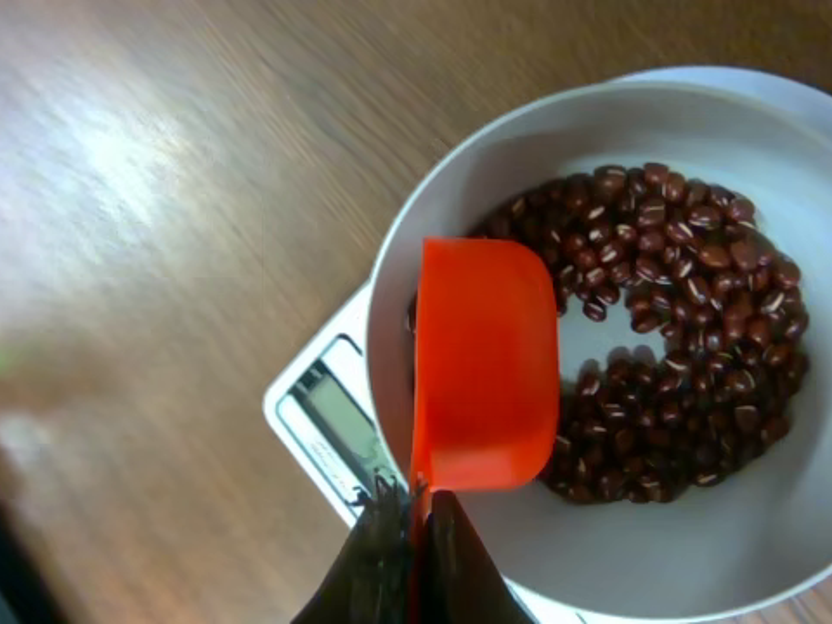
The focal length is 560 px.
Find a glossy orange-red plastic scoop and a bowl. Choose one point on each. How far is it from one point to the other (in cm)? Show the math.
Glossy orange-red plastic scoop: at (487, 345), depth ≈ 10.8 cm
Bowl: at (708, 555), depth ≈ 13.5 cm
Gap in the image plane ≈ 7.7 cm
Depth gap = 13.5 - 10.8 = 2.7 cm
Distance = √(gap in the image plane² + depth gap²) = √(7.7² + 2.7²) = 8.2 cm
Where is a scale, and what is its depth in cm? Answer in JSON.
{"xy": [318, 409], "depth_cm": 23.1}
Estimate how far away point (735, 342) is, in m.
0.148
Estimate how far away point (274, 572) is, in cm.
27.1
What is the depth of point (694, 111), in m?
0.121
